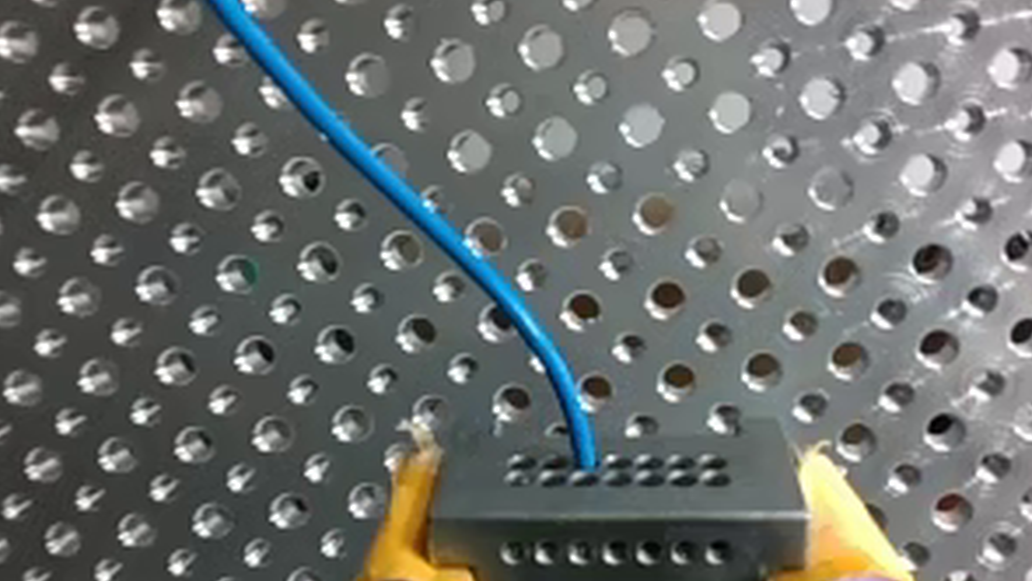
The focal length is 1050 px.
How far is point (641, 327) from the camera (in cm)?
24.8
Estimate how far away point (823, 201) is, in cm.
24.0
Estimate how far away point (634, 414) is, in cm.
25.3
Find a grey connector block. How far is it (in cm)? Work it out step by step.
Position in the image: (669, 526)
Endpoints: (431, 525), (801, 507)
Apparent size = √((801 − 431)² + (525 − 507)²) = 370 px
True size ≈ 4.4 cm
Depth = focal length × true size ÷ apparent size = 1050 × 4.4 ÷ 370 = 12.5 cm
